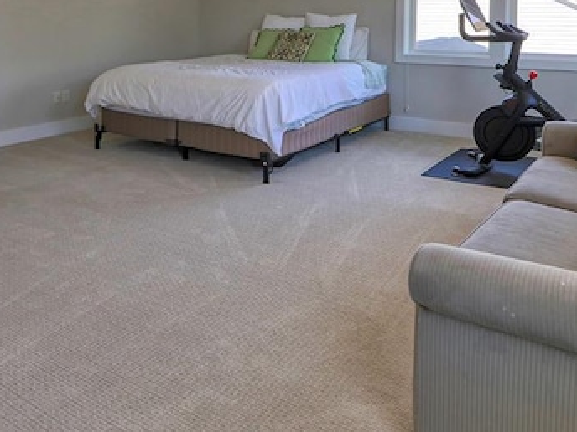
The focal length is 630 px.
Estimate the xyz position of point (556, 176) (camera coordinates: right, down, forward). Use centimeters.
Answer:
(121, -18, 276)

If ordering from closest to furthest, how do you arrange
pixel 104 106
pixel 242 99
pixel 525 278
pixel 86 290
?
1. pixel 525 278
2. pixel 86 290
3. pixel 242 99
4. pixel 104 106

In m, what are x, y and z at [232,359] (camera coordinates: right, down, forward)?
(-0.19, 0.48, 2.21)

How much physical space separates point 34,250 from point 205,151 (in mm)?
2068

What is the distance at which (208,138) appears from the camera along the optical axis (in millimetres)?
4740

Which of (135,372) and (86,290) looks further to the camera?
(86,290)

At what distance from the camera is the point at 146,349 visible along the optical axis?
2300 millimetres

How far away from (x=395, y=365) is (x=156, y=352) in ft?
2.71

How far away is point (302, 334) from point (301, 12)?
16.0 feet

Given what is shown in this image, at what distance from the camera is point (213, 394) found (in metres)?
2.02

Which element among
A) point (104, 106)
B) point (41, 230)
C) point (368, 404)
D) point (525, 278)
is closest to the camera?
point (525, 278)

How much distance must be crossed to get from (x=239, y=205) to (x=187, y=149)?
4.76 feet

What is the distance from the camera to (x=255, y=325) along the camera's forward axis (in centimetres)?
244

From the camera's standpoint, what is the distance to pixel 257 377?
2.10 metres

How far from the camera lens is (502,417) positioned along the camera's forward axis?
150 centimetres

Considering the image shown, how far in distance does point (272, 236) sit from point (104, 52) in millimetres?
3926

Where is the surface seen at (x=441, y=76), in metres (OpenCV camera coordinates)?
(1.46, -1.33, 5.79)

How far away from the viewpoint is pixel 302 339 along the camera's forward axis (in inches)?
91.7

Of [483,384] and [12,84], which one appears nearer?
[483,384]

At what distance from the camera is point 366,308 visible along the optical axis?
2550 millimetres

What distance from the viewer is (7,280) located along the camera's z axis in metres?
2.89

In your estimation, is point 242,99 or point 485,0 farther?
point 485,0

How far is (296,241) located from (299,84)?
1735 mm
